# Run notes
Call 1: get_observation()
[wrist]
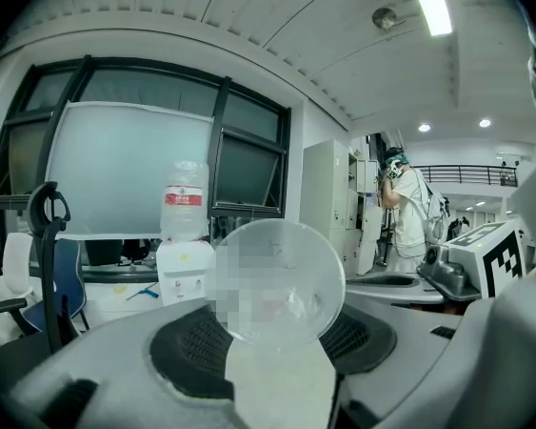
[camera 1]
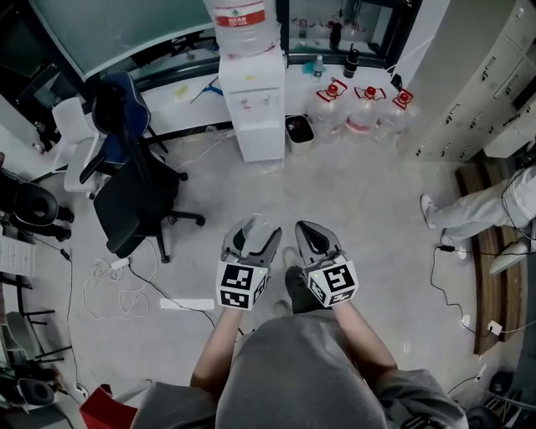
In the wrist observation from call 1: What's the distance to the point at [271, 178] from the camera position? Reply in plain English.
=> Roughly 193 centimetres.
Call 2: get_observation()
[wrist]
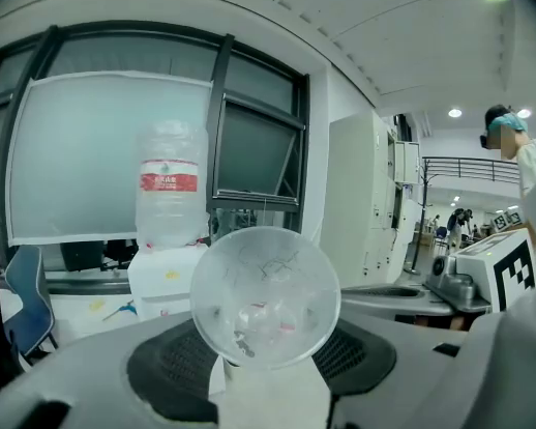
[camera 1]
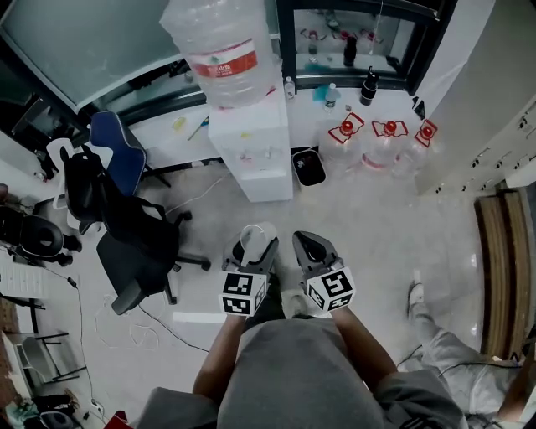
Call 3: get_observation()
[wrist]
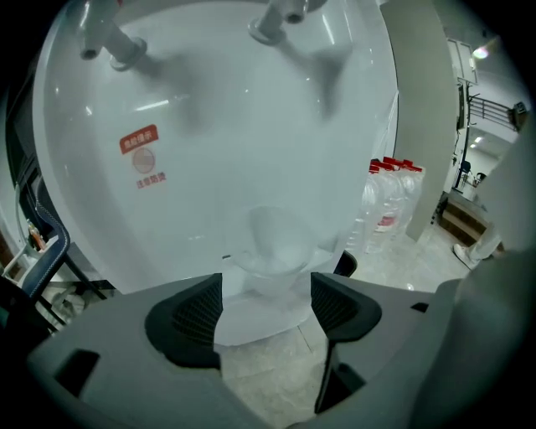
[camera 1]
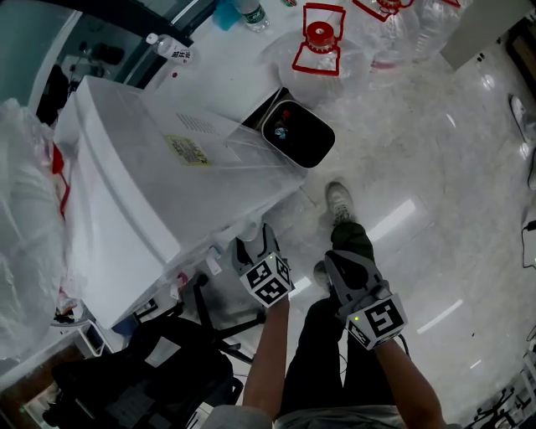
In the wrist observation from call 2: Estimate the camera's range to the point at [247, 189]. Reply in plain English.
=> Estimated at 146 centimetres.
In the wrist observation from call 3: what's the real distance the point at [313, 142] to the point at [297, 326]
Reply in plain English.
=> The distance is about 51 centimetres.
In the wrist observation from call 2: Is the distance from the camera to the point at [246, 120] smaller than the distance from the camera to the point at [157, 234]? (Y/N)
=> N
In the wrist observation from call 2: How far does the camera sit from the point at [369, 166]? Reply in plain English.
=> It's 101 centimetres away.
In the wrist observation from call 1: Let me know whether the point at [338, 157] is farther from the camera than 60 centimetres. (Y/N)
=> Y
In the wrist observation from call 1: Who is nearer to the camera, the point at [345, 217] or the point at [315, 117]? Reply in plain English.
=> The nearer one is the point at [345, 217].
